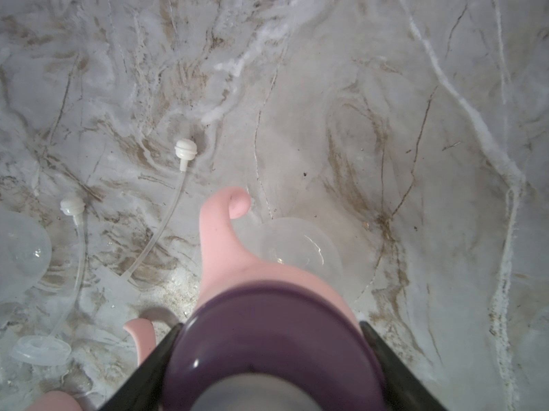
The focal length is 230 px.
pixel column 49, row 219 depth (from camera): 0.239 m.
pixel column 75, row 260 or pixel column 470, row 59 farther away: Pixel column 75, row 260.
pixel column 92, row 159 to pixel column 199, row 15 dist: 0.166 m.
